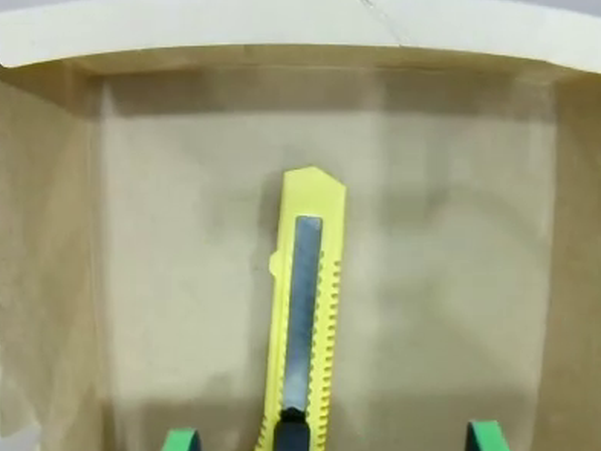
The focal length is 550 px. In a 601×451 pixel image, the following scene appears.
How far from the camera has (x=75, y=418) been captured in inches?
6.54

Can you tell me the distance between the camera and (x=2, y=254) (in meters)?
0.121

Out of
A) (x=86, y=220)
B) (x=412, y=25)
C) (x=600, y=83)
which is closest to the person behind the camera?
(x=412, y=25)

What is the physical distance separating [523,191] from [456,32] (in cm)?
10.8

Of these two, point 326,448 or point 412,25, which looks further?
point 326,448

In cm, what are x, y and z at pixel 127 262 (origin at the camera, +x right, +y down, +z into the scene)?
(-6.5, 1.3, 20.2)

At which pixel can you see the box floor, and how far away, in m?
(450,289), 0.208 m

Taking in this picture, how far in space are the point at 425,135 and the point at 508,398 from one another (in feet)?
0.372

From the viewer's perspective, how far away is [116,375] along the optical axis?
0.669ft

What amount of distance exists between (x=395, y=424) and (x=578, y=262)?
0.319ft

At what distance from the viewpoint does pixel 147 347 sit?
20.4 centimetres

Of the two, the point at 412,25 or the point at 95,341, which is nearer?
the point at 412,25

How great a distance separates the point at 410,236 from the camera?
20.6cm

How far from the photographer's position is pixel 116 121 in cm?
19.8

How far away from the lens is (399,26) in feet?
0.378

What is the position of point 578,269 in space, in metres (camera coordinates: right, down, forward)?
(0.104, 0.015, 0.189)

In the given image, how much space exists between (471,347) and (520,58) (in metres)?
0.126

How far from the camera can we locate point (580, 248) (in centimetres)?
18.8
